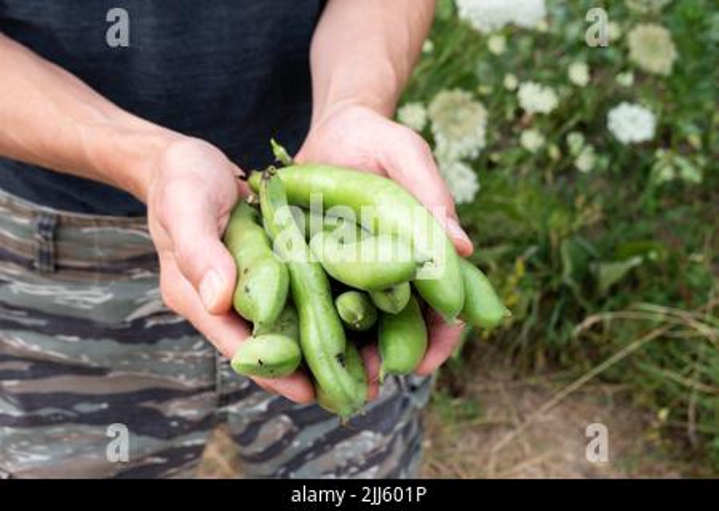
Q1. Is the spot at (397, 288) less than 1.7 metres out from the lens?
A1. Yes

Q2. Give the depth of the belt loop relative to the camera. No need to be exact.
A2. 1.12 metres

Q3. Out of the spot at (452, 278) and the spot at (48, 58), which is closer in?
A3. The spot at (452, 278)

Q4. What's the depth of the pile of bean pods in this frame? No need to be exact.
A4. 0.93 metres

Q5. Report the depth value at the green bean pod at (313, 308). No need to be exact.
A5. 0.93 metres

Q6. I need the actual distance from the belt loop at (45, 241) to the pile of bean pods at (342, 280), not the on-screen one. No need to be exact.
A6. 0.31 metres

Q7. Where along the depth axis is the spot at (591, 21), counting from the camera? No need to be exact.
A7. 1.61 metres

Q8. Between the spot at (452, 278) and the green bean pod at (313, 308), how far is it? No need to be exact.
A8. 0.09 metres

